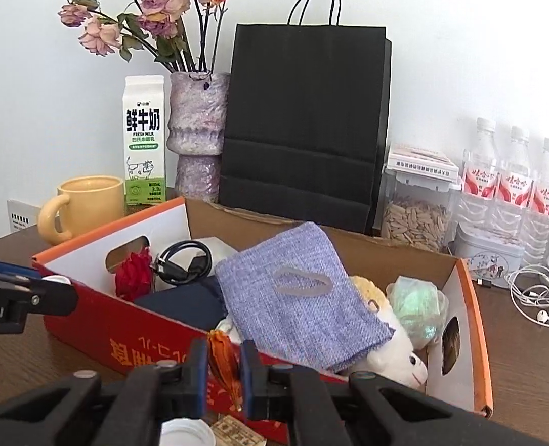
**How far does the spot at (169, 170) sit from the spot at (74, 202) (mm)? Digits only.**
335

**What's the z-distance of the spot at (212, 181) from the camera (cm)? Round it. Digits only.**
67

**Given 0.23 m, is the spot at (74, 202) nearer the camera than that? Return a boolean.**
False

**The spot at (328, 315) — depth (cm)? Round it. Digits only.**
26

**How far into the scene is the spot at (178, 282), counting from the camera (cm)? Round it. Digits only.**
31

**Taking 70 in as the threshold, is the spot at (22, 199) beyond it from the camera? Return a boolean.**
False

